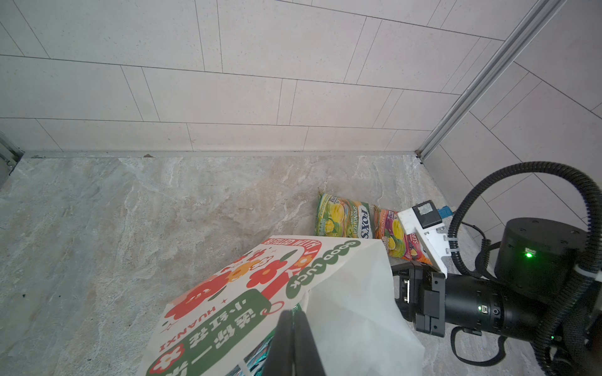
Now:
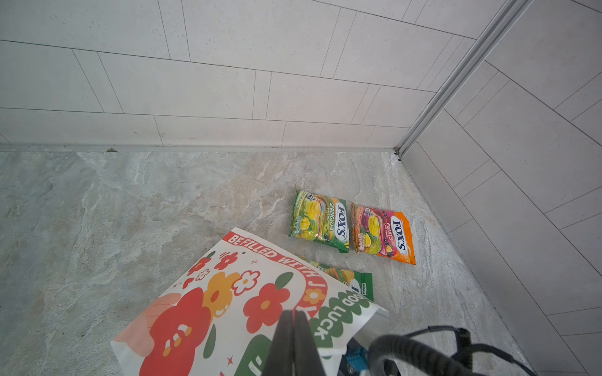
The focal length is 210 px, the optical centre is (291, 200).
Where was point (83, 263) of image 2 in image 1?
[127, 260]
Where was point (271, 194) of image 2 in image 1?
[295, 197]
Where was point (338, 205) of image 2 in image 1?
[361, 208]
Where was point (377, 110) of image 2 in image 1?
[399, 113]
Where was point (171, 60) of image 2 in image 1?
[205, 71]
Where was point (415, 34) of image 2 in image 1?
[440, 38]
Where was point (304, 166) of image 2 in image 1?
[326, 169]
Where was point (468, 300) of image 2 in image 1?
hidden
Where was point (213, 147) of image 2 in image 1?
[239, 152]
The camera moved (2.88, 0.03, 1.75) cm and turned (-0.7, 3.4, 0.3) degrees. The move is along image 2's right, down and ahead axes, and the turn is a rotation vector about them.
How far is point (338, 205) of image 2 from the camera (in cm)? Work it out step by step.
In image 1: (361, 208)
Lens distortion: small
With the camera's turn undone = (361, 208) rotated by (0.7, -3.4, -0.3) degrees = (347, 205)
Shift in x = 347 - 338 = 9 px, too small to triangulate
Estimated depth ~ 52.7 cm
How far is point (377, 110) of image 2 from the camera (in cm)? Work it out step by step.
In image 1: (399, 113)
Lens distortion: small
With the camera's turn undone = (399, 113) rotated by (0.7, -3.4, -0.3) degrees = (384, 112)
Shift in x = 384 - 377 = 7 px, too small to triangulate
Estimated depth ~ 64.5 cm
